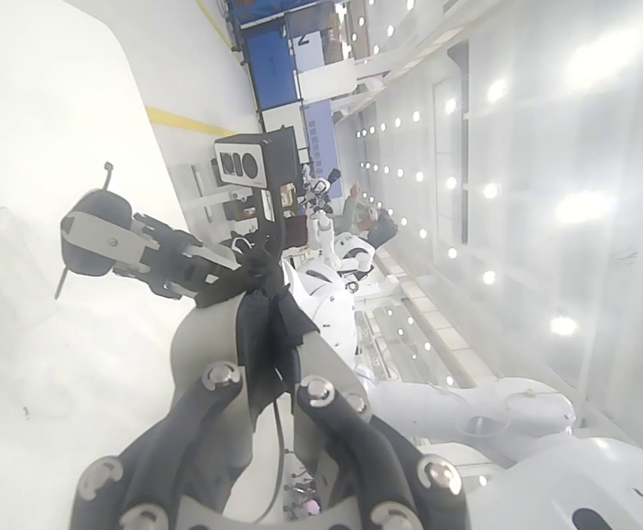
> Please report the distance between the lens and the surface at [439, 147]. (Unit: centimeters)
about 659.3 cm
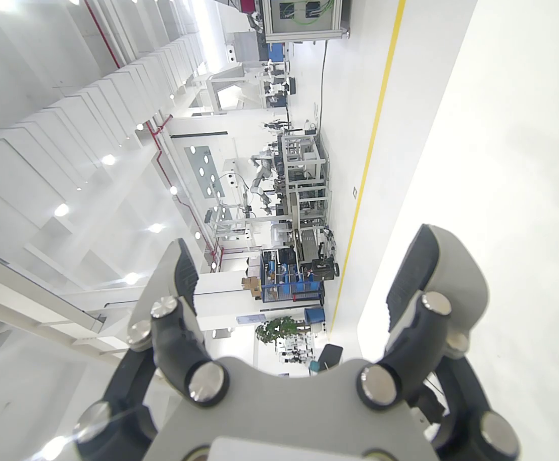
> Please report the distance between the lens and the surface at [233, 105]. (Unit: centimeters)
about 616.2 cm
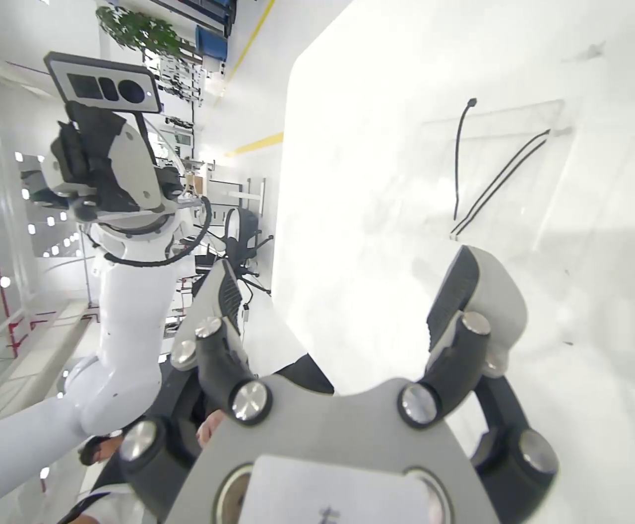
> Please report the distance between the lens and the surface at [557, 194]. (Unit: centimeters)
about 14.9 cm
